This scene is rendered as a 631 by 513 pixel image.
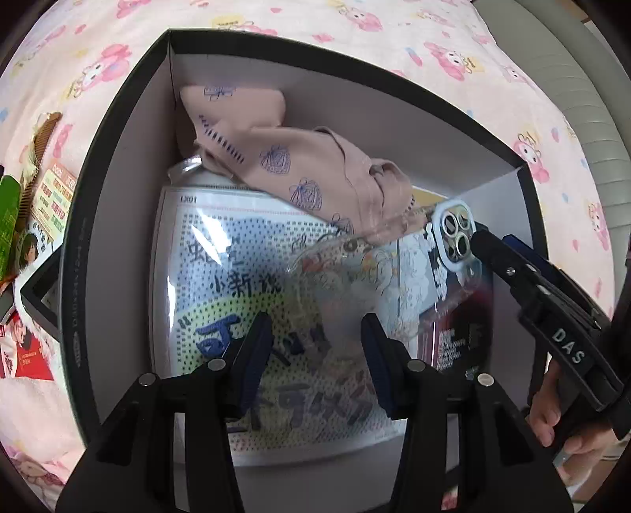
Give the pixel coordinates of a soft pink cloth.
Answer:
(276, 150)

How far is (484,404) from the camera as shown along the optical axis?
0.053m

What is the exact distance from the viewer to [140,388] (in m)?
0.061

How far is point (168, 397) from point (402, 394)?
8.2 cm

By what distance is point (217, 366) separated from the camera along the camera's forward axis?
3.13 inches

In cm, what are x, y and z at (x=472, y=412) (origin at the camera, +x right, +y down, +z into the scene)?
(5.3, 5.0, 5.5)

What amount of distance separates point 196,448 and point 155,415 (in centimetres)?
2.2

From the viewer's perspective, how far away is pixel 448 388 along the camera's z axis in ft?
0.217

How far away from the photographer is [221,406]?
0.064m

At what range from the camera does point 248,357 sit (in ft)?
0.286

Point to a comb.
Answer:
(35, 146)

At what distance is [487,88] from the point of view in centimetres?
22.4

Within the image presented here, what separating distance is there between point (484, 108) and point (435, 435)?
391mm

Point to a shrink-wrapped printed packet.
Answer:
(236,300)

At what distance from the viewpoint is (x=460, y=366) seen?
18.6cm

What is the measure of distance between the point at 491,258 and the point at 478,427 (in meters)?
0.133

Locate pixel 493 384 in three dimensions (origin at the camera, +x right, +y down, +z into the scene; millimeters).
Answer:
(65, 44, 61)
